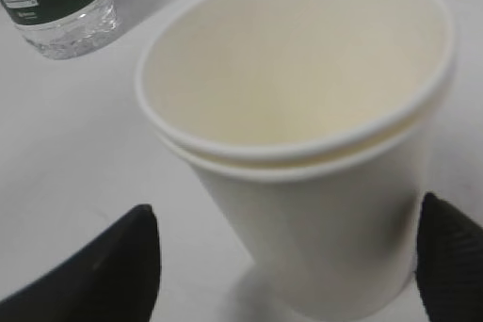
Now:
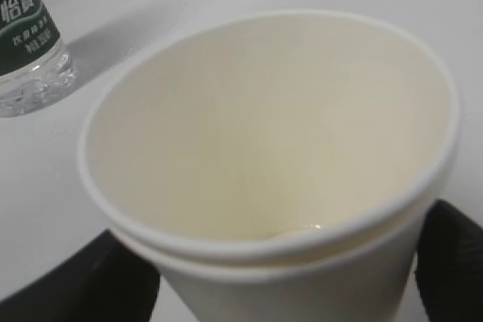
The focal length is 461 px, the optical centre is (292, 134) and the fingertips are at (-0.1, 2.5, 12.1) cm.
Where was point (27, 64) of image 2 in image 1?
[78, 10]
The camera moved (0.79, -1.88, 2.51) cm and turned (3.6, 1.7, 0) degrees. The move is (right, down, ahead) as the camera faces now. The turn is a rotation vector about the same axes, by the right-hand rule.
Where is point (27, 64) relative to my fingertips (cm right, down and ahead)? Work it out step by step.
Match in image 1: (78, 10)
Lens distortion: small
Corrected for the turn = (78, 10) rotated by (-3.6, -1.7, 0) degrees = (64, 39)
Shift in x = 64 - 27 = 37 px
Pixels from centre = 64 - 292 = -228 px
Depth = (focal length * move right - pixels from centre * move ahead) / shift = (461 * 0.79 - (-228) * 2.51) / 37 = (364.19 - (-572.28)) / 37 = 936.47 / 37 = 25.3 cm
Right of the camera: about -14.3 cm
Down from the camera: about -3.8 cm
From the fingertips = (right, down, depth) - fingertips = (-14.3, -3.8, 25.3) - (-0.1, 2.5, 12.1) = (-14.2, -6.3, 13.2) cm
Would closing now pinch that exact spot? no
